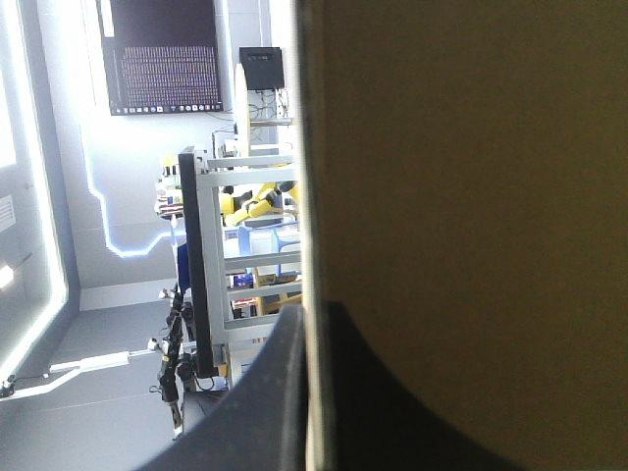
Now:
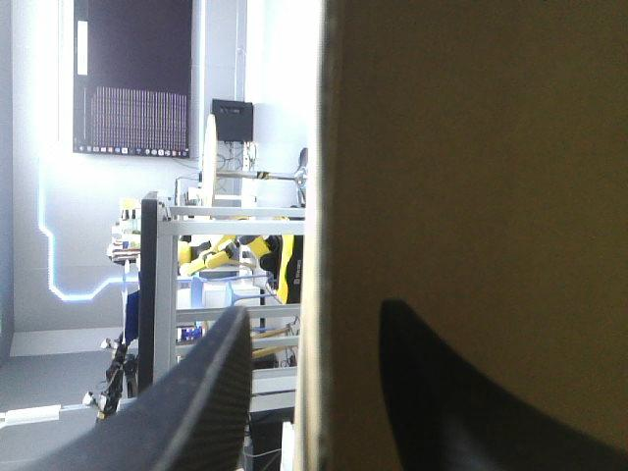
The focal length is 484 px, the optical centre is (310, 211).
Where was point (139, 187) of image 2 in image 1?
[178, 144]
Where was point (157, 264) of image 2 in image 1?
[200, 215]
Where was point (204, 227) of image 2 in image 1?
[243, 176]
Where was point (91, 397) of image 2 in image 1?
[155, 343]
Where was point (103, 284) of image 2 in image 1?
[156, 239]
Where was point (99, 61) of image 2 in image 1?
[124, 19]
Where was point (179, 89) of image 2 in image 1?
[205, 41]
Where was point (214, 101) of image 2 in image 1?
[241, 50]
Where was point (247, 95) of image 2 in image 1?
[274, 40]
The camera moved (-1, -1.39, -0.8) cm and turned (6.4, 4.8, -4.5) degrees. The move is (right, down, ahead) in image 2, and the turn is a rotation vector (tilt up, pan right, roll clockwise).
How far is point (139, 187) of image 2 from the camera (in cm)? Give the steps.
Same point in image 1: (178, 144)
Lens distortion: small
With the camera's turn undone = (178, 144) rotated by (-6.4, -4.8, 4.5) degrees = (139, 186)
Disparity in y = 186 - 187 = -1 px, too small to triangulate
Depth by eye ~ 630.4 cm
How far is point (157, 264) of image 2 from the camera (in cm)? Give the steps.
Same point in image 1: (200, 215)
Lens distortion: small
With the camera's turn undone = (200, 215) rotated by (-6.4, -4.8, 4.5) degrees = (153, 259)
Disparity in y = 259 - 264 = -5 px, too small to triangulate
Depth by eye ~ 178.2 cm
